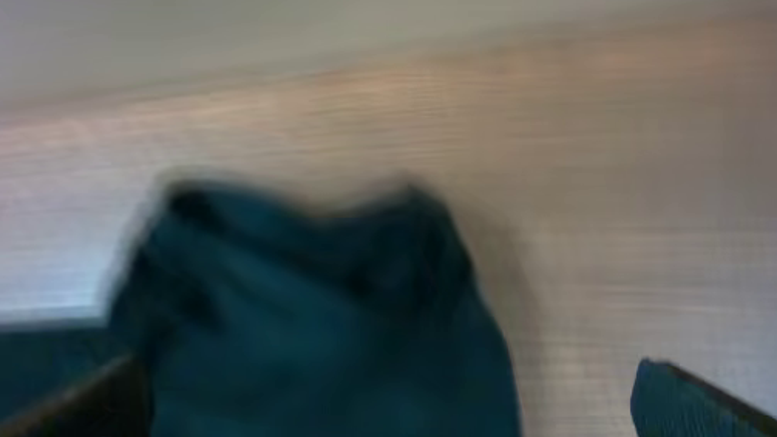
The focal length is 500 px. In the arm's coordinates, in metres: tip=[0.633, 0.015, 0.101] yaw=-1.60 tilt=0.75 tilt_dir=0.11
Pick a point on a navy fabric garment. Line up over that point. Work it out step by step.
Navy fabric garment: at (306, 325)
Going straight down, the gripper lands at: (437, 372)
Gap right in the image ≈ -0.054 m
Gap up in the image ≈ 0.017 m
Image right, in the arm's axes = (cos(yaw), sin(yaw)) = (cos(-1.60), sin(-1.60)) = (-0.029, -1.000)
Image up, in the arm's axes = (-sin(yaw), cos(yaw)) = (1.000, -0.029)
Move = gap right × image right + gap up × image up = -0.054 × (-0.029, -1.000) + 0.017 × (1.000, -0.029) = (0.019, 0.054) m
Goal = tip + move = (0.633, 0.015) + (0.019, 0.054) = (0.652, 0.069) m
Length of the move = √(0.019² + 0.054²) = 0.057 m
Lined up before moving (within 0.02 m)? 0.057 ≥ 0.02, so no
